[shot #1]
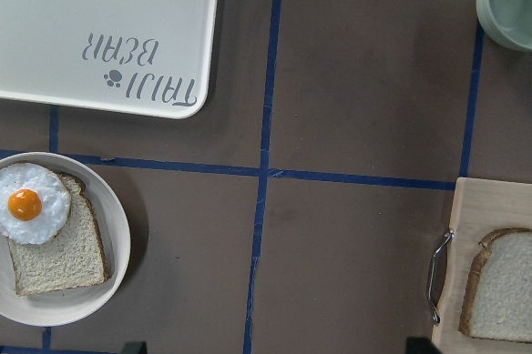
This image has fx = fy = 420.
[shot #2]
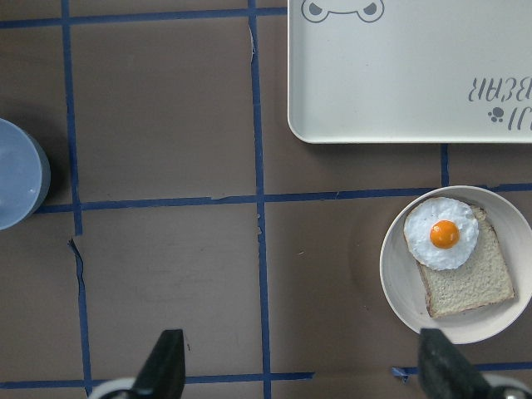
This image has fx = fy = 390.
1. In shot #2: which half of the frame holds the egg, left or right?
right
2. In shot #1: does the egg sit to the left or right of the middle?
left
